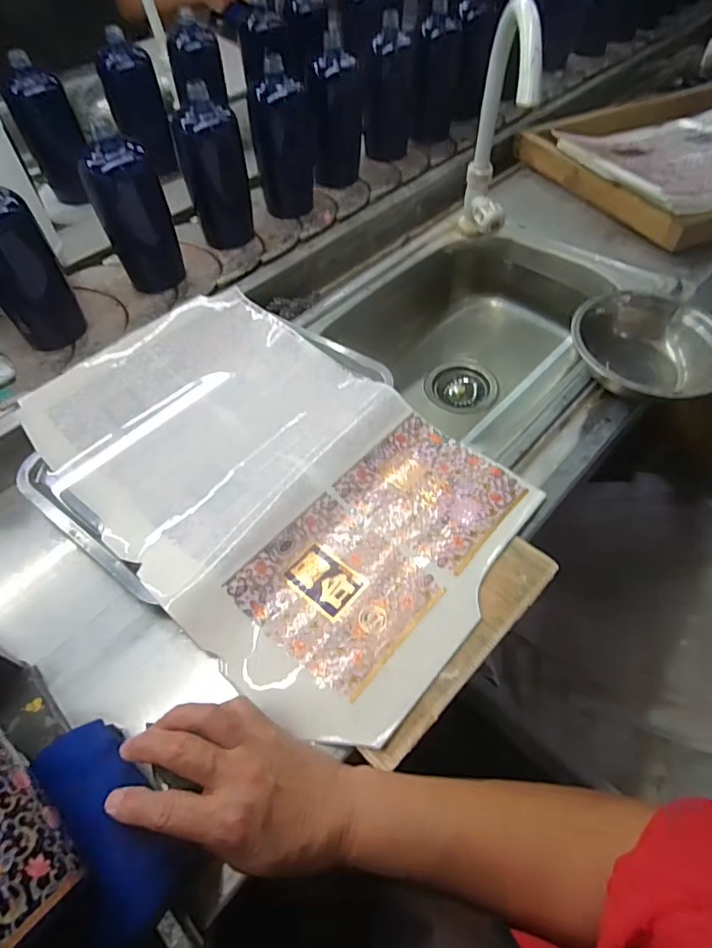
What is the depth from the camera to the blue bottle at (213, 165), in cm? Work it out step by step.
Opposite edges: (196, 79), (234, 249)
Actual size across the view ≈ 23.7 cm
Size in the image = √((234 − 196)² + (249 − 79)²) = 174 px
Focal length ≈ 510 px
Distance = focal length × actual size / size in the image = 510 × 23.7 / 174 = 69.5 cm
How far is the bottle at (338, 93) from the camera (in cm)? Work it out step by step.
Opposite edges: (330, 18), (341, 189)
Actual size across the view ≈ 26.2 cm
Size in the image = √((341 − 330)² + (189 − 18)²) = 171 px
Distance = focal length × actual size / size in the image = 510 × 26.2 / 171 = 78.1 cm
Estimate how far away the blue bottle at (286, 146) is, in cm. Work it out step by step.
Opposite edges: (274, 52), (292, 219)
Actual size across the view ≈ 24.4 cm
Size in the image = √((292 − 274)² + (219 − 52)²) = 168 px
Distance = focal length × actual size / size in the image = 510 × 24.4 / 168 = 74.1 cm
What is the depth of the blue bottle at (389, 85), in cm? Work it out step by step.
Opposite edges: (388, 8), (388, 163)
Actual size across the view ≈ 25.4 cm
Size in the image = 163 − 8 = 155 px
Distance = focal length × actual size / size in the image = 510 × 25.4 / 155 = 83.6 cm
